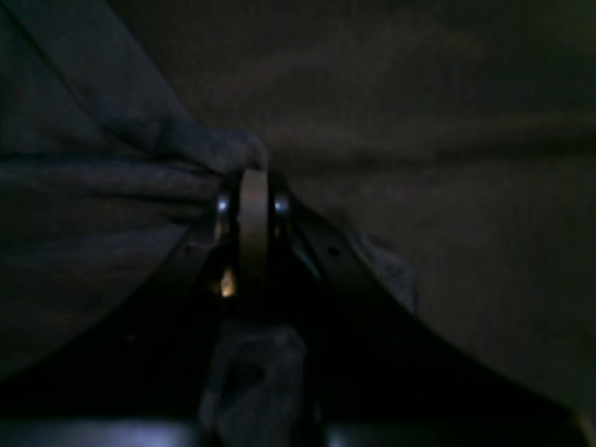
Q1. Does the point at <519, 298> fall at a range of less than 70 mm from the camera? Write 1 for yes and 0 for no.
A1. 0

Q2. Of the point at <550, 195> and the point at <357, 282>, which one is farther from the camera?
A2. The point at <550, 195>.

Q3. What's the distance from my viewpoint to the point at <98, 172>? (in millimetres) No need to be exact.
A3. 131 mm.

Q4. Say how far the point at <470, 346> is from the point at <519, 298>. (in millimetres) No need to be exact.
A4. 34 mm.

